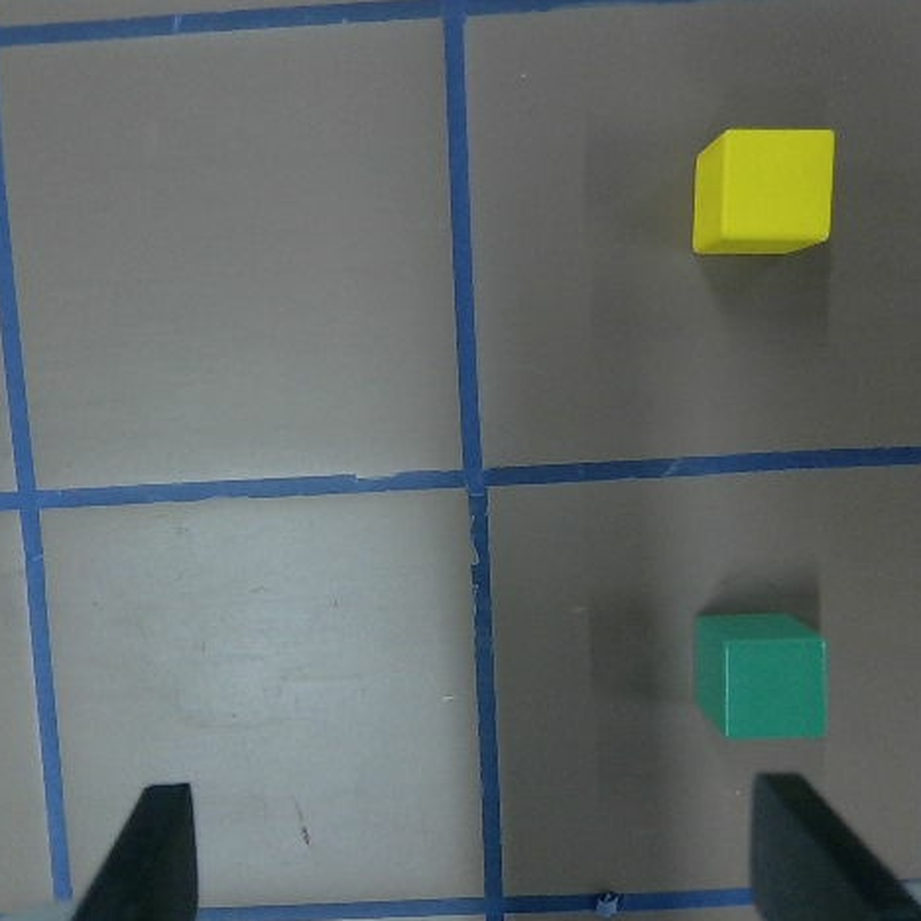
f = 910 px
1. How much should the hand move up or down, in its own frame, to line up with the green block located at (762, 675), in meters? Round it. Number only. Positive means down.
0.07
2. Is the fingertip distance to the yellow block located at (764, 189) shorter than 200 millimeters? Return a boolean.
False
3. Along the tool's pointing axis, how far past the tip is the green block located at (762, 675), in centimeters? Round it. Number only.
27
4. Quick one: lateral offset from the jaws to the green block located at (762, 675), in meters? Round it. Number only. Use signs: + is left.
-0.16
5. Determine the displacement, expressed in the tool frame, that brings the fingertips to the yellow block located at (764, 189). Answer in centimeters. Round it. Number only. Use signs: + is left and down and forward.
[-15, -16, 28]
